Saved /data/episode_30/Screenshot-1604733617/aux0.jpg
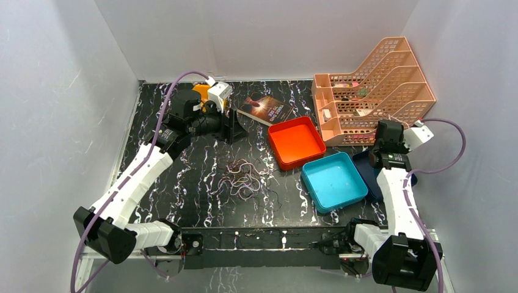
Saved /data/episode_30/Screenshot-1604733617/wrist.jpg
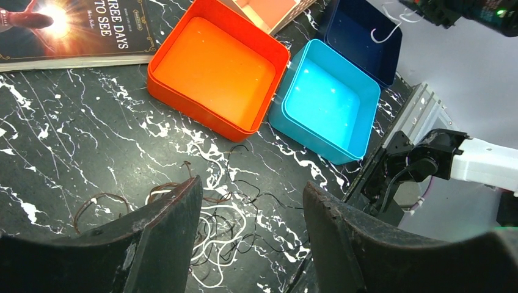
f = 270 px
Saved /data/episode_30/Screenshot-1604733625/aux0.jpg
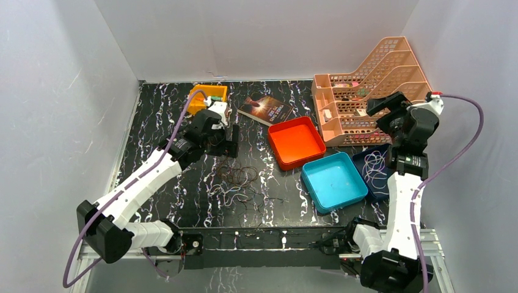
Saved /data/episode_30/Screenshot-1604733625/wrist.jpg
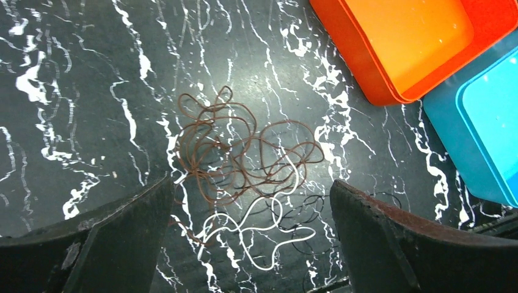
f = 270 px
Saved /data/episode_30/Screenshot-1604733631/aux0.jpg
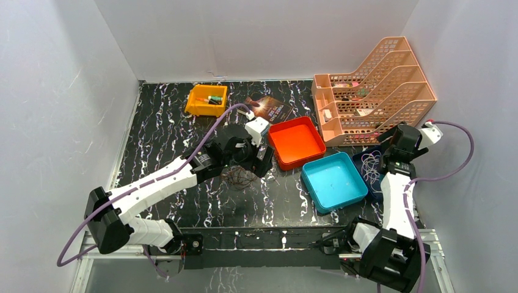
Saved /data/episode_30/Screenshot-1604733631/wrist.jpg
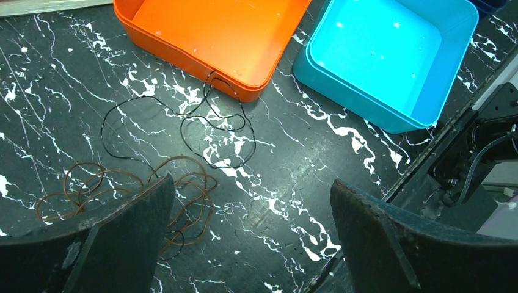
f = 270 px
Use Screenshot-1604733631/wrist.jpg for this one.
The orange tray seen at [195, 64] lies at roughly 29 centimetres from the camera.
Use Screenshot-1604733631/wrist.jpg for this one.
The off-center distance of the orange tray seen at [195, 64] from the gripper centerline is 6 centimetres to the left.
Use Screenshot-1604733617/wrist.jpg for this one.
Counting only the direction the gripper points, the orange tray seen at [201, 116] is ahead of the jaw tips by 22 centimetres.
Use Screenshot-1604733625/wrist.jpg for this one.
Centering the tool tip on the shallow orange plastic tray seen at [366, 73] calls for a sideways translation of 14 centimetres to the right.
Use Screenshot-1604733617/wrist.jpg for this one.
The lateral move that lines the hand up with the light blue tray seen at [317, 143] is 12 centimetres to the right.
